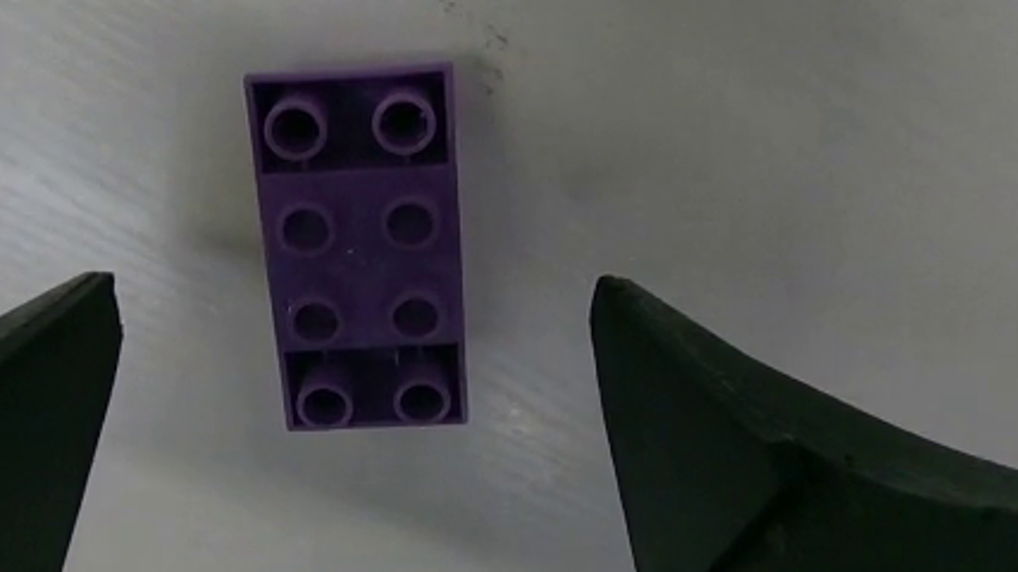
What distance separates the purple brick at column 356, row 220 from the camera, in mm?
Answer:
It's 146 millimeters away.
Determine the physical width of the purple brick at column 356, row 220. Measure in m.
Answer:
0.031 meters, roughly.
